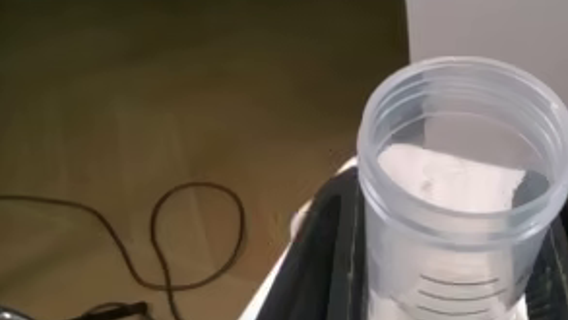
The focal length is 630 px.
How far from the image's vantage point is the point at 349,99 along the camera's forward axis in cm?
160.5

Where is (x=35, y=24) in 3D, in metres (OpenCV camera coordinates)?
(-0.792, -0.435, 2.228)

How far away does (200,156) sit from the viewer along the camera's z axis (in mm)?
1567

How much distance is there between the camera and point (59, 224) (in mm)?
1512

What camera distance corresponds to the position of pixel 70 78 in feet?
6.382

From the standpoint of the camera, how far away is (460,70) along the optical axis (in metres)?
0.104

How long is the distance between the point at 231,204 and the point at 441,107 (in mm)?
1336

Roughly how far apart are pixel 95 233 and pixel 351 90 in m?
0.704

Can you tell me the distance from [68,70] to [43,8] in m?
0.439

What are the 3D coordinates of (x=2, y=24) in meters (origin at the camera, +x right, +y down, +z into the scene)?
(-0.912, -0.441, 2.276)

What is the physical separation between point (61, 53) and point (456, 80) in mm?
2094

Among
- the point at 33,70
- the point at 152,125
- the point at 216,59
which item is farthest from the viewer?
the point at 33,70

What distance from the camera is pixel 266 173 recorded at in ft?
4.839

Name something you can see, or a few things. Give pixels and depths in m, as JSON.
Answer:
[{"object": "tube", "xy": [454, 289], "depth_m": 0.100}]

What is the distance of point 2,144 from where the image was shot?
1.781 metres

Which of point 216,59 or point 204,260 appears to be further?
point 216,59

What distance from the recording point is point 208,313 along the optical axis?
123.7 cm

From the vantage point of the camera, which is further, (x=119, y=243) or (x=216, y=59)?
(x=216, y=59)
